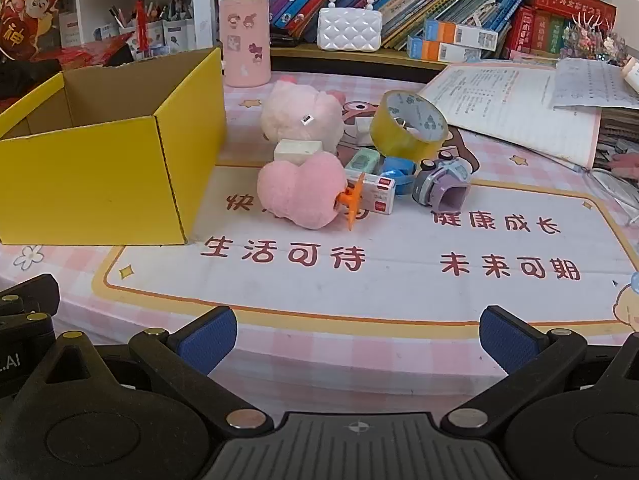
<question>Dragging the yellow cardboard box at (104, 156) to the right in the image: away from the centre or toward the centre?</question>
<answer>Toward the centre.</answer>
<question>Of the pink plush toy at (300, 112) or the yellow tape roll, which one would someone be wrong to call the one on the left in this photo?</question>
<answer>The yellow tape roll.</answer>
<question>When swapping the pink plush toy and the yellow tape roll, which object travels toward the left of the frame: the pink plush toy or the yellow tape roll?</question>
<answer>The yellow tape roll.</answer>
